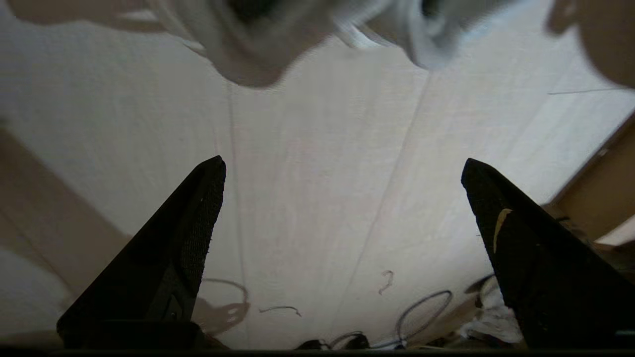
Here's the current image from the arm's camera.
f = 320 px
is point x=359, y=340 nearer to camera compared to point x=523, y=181 No.
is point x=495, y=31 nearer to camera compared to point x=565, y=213 Yes.
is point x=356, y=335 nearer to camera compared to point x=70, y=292 No.
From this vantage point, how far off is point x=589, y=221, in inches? 22.4
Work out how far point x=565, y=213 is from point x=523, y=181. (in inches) 5.8
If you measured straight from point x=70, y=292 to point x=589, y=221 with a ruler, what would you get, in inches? 32.0
